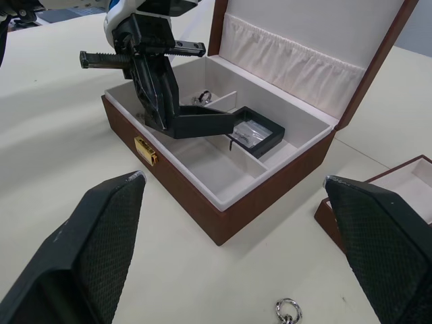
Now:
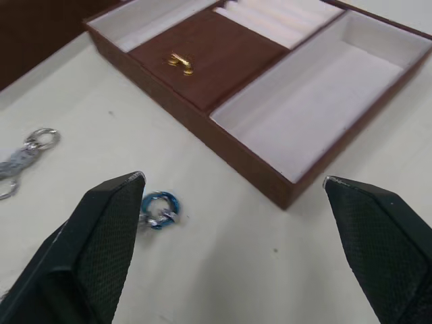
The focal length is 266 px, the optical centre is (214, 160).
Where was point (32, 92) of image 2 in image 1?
[261, 244]
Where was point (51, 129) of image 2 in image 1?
[291, 300]
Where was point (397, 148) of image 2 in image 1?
out of view
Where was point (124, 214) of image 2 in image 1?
on the gripper
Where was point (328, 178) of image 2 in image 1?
on the gripper
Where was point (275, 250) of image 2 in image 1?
out of view
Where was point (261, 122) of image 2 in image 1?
out of view
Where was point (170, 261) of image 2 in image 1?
out of view
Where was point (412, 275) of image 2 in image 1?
on the gripper
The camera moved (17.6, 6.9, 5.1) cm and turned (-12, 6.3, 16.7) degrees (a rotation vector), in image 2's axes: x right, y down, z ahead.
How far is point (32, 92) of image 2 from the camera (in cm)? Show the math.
In image 1: (261, 244)
Lens distortion: small
With the camera's turn undone = (261, 244) rotated by (12, -6.3, -16.7) degrees = (243, 174)
Disparity in x = 243 - 32 = 211 px
Pixels from centre = 243 - 214 = 29 px
Depth = (focal length × move right - pixels from centre × move ahead) / disparity = (266 × 17.6 - 29 × 5.1) / 211 = (4681.6 - 147.9) / 211 = 4533.7 / 211 = 21.5 cm
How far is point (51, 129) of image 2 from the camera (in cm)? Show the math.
In image 1: (291, 300)
Lens distortion: small
With the camera's turn undone = (291, 300) rotated by (12, -6.3, -16.7) degrees = (282, 212)
Disparity in x = 282 - 51 = 231 px
Pixels from centre = 282 - 214 = 68 px
Depth = (focal length × move right - pixels from centre × move ahead) / disparity = (266 × 17.6 - 68 × 5.1) / 231 = (4681.6 - 346.8) / 231 = 4334.8 / 231 = 18.8 cm
